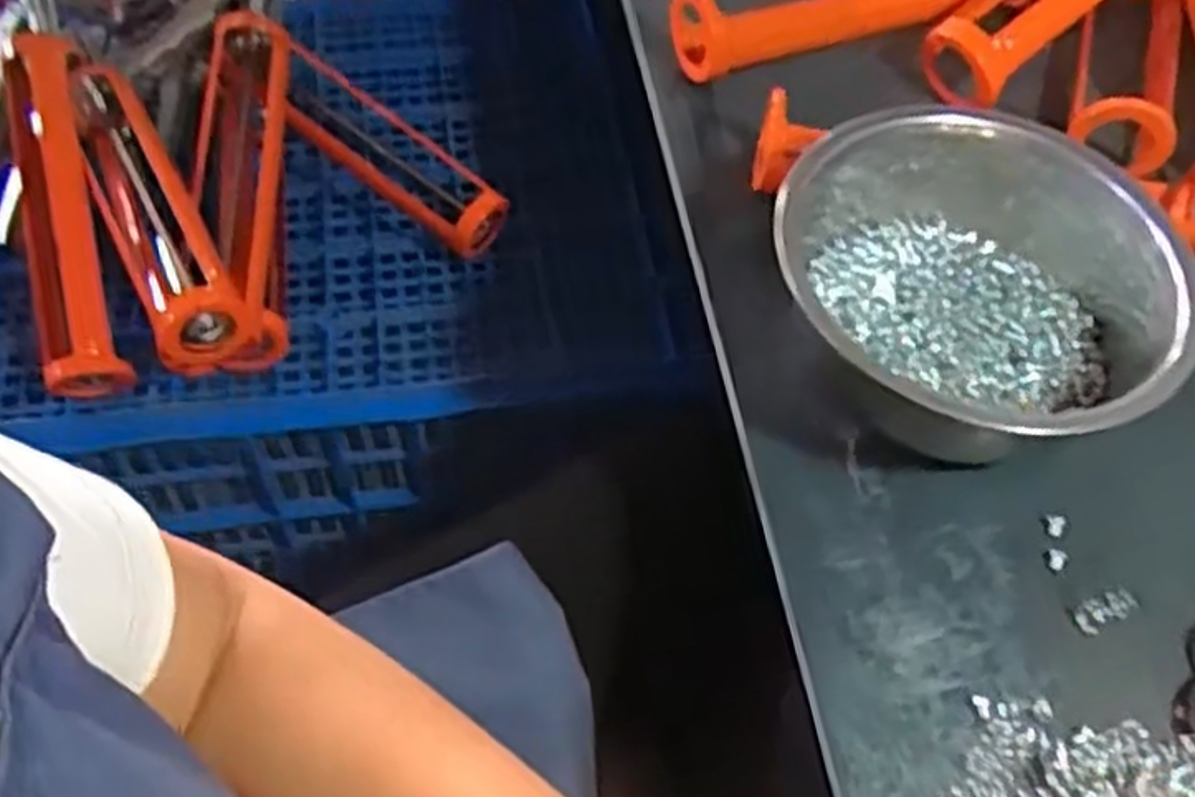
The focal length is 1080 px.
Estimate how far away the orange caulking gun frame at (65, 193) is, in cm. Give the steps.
Edge pixels: (28, 33), (90, 395)
Real size ~ 25.3 cm
Size in the image = sqrt((90 - 28)**2 + (395 - 33)**2) = 367 px
Distance = focal length * real size / size in the image = 1080 * 25.3 / 367 = 74.5 cm
